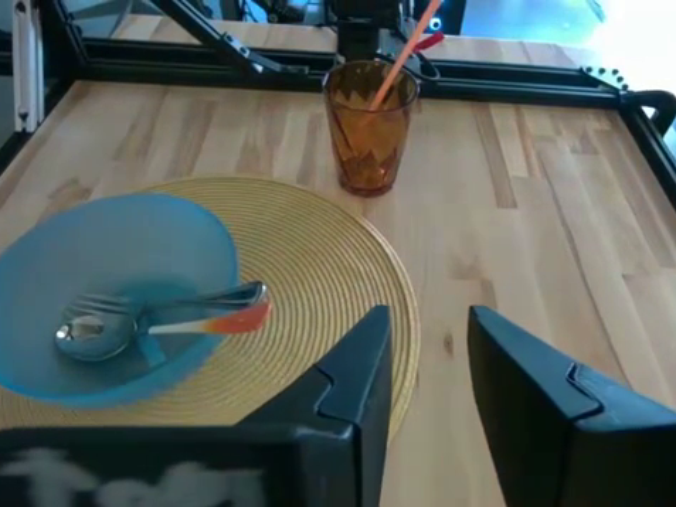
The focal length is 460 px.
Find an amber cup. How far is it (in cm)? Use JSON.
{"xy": [367, 132], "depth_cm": 42.0}
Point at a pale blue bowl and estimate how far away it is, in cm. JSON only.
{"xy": [135, 245], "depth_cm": 37.6}
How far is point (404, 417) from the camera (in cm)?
34.2
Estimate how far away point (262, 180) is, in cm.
48.5
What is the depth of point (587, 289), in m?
0.43
